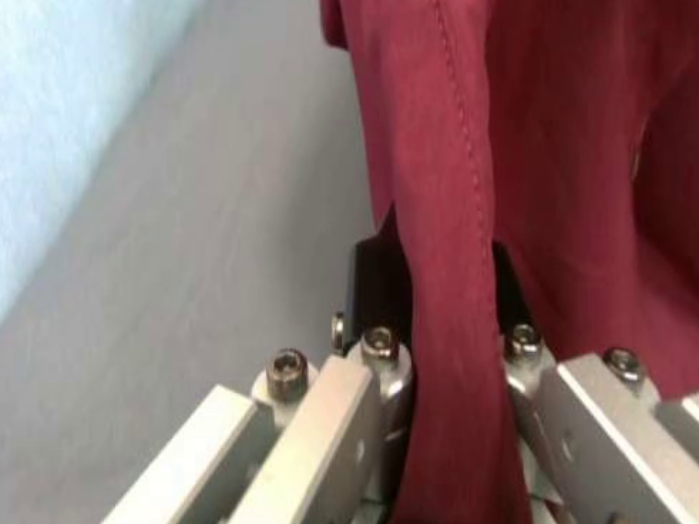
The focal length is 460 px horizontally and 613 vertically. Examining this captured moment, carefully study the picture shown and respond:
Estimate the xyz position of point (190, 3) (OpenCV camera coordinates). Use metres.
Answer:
(-0.200, -0.245, 0.581)

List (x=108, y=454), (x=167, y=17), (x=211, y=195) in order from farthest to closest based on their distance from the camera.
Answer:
(x=167, y=17) → (x=211, y=195) → (x=108, y=454)

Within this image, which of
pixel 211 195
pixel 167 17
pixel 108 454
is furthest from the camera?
pixel 167 17

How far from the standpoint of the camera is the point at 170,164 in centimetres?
45.6

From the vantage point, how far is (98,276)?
41.2cm

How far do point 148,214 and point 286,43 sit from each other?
7.80 inches

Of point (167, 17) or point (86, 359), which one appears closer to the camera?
point (86, 359)

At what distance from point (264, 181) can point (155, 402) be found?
0.159 metres

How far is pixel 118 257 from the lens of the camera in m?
0.417

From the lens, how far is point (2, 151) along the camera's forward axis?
0.415 m

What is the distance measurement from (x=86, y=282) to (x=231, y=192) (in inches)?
5.48

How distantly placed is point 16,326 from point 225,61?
0.908ft

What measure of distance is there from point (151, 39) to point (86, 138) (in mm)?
120

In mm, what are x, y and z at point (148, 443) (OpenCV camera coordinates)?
(-133, 90, 319)

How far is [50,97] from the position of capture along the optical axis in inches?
17.48

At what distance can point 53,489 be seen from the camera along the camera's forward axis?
1.072ft

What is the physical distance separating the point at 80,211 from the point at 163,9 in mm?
206

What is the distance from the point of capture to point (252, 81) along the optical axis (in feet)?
1.582

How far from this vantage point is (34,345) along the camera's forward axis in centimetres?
40.1

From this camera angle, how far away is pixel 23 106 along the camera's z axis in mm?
424

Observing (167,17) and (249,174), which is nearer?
(249,174)

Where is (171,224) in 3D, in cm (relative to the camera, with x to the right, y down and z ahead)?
(-15.6, -2.6, 41.5)
